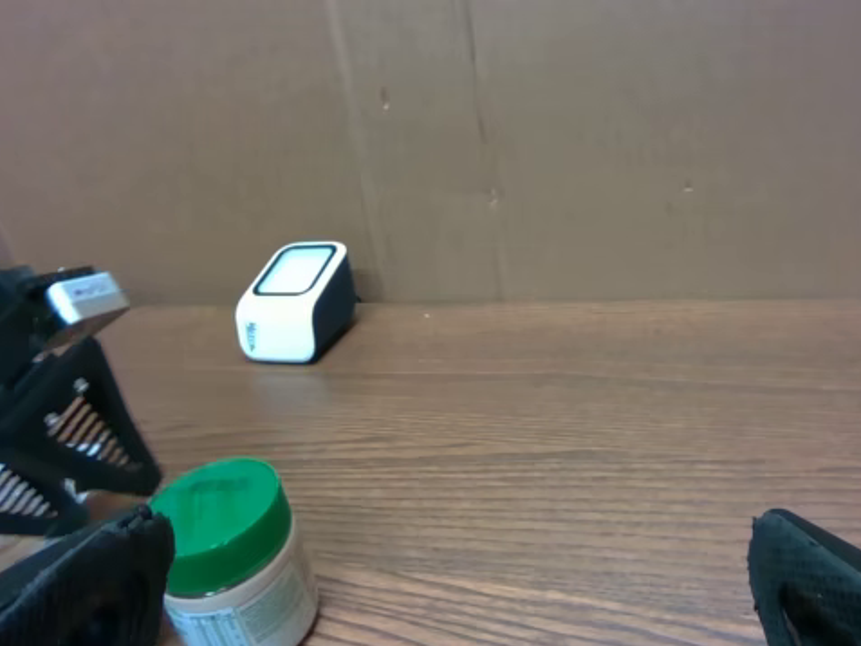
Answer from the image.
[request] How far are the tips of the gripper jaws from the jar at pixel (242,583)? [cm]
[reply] 20.9
